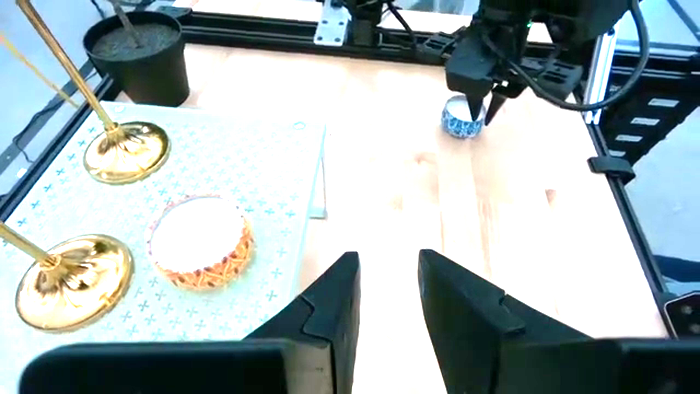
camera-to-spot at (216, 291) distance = 9.1 inches
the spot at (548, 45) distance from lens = 24.6 inches
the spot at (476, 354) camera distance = 2.7 inches
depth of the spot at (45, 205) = 10.4 inches
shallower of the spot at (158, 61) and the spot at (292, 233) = the spot at (292, 233)
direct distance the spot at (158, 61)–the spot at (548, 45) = 24.9 inches
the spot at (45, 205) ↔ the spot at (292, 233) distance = 7.5 inches
